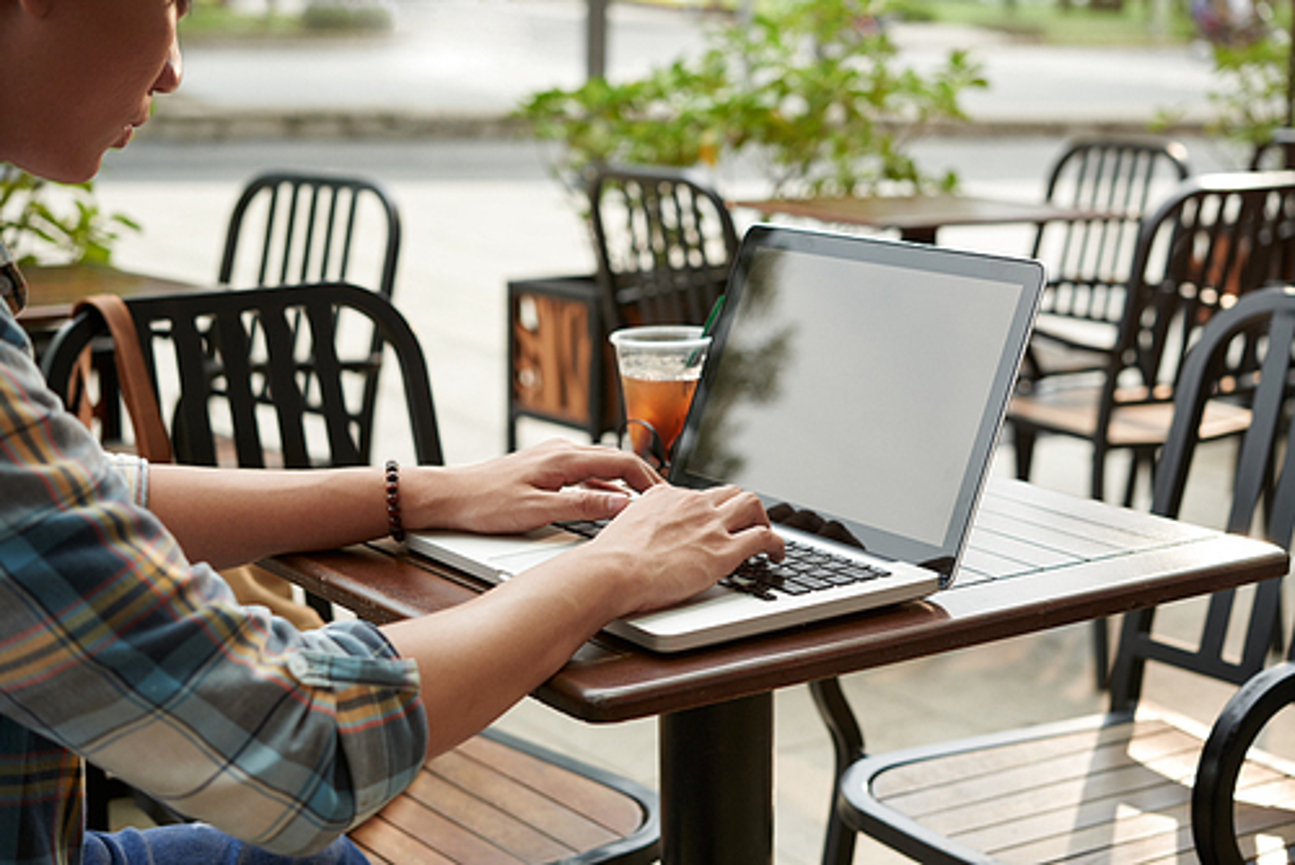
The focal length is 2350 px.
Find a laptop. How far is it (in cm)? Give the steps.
Pixel: (830, 428)
Endpoints: (607, 630), (1037, 262)
Span in pixels = sqrt((1037 - 607)^2 + (630 - 262)^2) = 566 px
Physical span: about 41.7 cm
Distance from the camera = focal length * physical span / span in pixels = 2350 * 41.7 / 566 = 173.1 cm
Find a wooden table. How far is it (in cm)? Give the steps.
Pixel: (918, 213)
Endpoints: (731, 205), (1099, 216)
Span in pixels = sqrt((1099 - 731)^2 + (216 - 205)^2) = 368 px
Physical span: about 59.7 cm
Distance from the camera = focal length * physical span / span in pixels = 2350 * 59.7 / 368 = 381.2 cm
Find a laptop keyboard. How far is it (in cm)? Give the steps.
Pixel: (780, 573)
Endpoints: (558, 524), (887, 576)
Span in pixels = sqrt((887 - 558)^2 + (576 - 524)^2) = 333 px
Physical span: about 23.2 cm
Distance from the camera = focal length * physical span / span in pixels = 2350 * 23.2 / 333 = 163.7 cm
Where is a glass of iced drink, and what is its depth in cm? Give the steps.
Pixel: (659, 384)
Endpoints: (651, 462), (664, 327)
Span in pixels = sqrt((664 - 651)^2 + (462 - 327)^2) = 136 px
Physical span: about 11.0 cm
Distance from the camera = focal length * physical span / span in pixels = 2350 * 11.0 / 136 = 190.1 cm
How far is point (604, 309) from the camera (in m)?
3.702
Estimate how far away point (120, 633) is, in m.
1.319
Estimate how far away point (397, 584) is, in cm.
167.3
